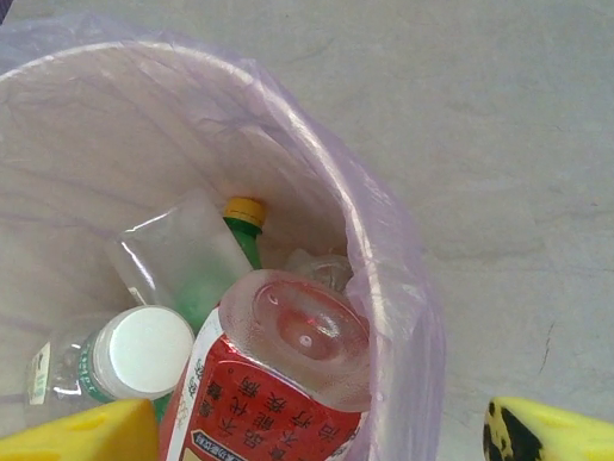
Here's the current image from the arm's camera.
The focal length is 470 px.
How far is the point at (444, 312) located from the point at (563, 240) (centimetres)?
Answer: 12.0 cm
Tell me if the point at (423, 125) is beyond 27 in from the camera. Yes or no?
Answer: No
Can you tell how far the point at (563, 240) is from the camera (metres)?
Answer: 0.402 m
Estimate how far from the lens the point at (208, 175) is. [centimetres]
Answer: 30.4 cm
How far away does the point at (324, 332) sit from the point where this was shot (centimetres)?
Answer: 16.5 cm
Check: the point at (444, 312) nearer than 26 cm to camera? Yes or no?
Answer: No
